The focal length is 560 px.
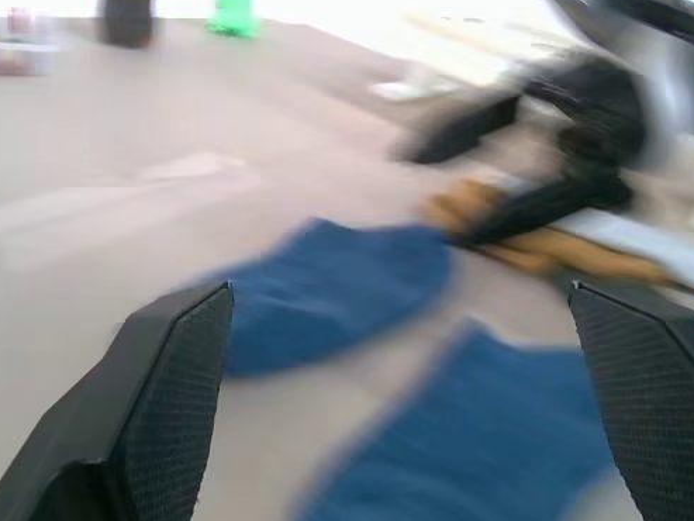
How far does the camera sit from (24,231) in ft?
0.91

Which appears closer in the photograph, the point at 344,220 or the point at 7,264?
the point at 7,264

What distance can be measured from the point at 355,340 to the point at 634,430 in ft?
0.57

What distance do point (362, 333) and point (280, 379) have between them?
4.9 centimetres

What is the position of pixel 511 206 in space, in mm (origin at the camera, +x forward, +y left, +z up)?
(280, -84, 28)

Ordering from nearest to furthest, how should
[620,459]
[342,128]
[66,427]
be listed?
[66,427], [620,459], [342,128]

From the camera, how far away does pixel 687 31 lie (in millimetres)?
205

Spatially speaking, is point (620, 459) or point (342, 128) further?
point (342, 128)

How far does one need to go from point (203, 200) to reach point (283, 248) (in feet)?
0.24

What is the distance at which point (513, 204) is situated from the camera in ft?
0.92

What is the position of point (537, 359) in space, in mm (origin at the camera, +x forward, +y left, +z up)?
(257, -89, -46)

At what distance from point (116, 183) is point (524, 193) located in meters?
0.24

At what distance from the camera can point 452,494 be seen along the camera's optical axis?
7.15 inches

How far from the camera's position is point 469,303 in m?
0.29

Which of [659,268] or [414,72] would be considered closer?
[659,268]

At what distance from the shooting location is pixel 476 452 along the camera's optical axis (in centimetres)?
20.1

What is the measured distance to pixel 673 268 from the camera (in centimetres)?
35.7

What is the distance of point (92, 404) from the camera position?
6.3 cm

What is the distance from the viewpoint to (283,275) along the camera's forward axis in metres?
0.28

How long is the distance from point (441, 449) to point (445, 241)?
0.510 ft

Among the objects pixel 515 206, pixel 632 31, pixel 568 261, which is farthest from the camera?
pixel 568 261

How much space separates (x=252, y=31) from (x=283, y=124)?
35.2 cm

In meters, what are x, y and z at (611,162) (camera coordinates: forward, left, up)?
(0.246, -0.119, 0.044)
